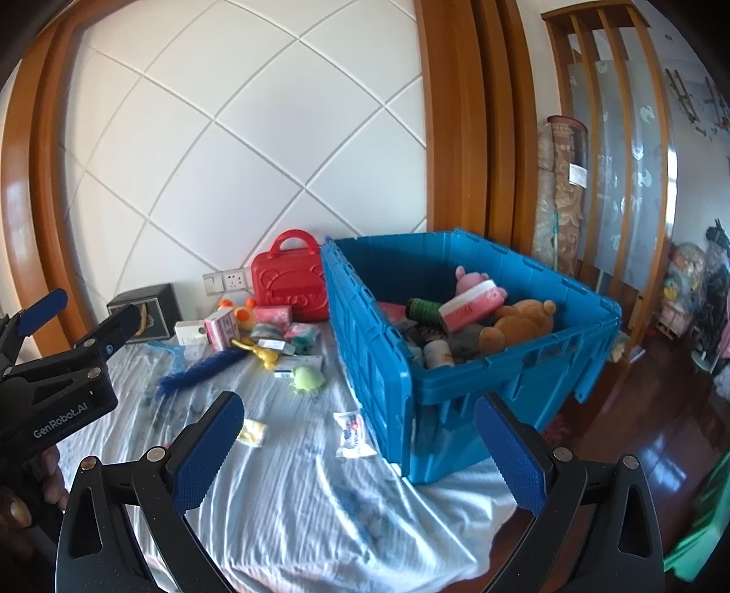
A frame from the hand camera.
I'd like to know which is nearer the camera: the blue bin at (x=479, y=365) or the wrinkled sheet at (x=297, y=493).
the blue bin
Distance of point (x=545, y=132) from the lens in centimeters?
85.3 centimetres
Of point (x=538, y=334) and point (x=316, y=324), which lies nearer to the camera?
point (x=538, y=334)
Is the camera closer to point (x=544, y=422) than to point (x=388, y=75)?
yes
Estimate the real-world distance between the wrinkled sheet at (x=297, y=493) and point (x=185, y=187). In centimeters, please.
96.7 centimetres
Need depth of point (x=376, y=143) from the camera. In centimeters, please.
87.2 centimetres
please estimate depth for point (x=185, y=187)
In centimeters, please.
77.5 centimetres
